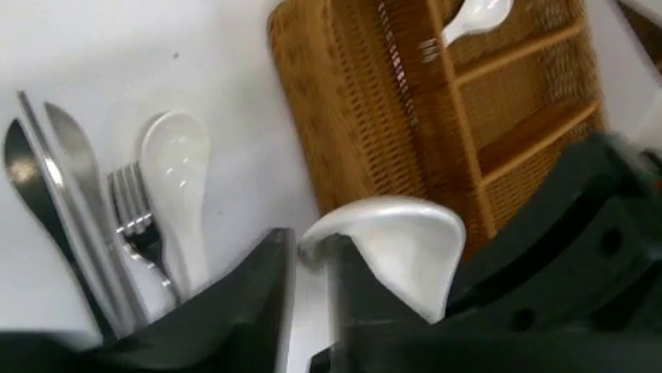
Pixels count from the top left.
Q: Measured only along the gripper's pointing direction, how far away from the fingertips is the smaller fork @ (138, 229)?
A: Roughly 9.4 cm.
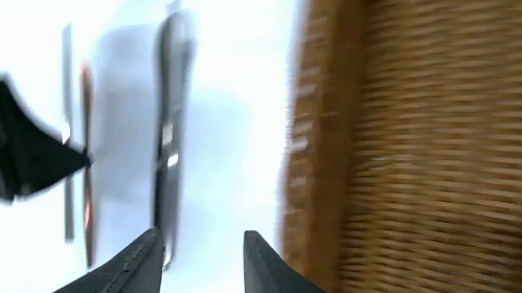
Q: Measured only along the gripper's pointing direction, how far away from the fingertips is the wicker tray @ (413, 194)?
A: Roughly 7.0 cm.
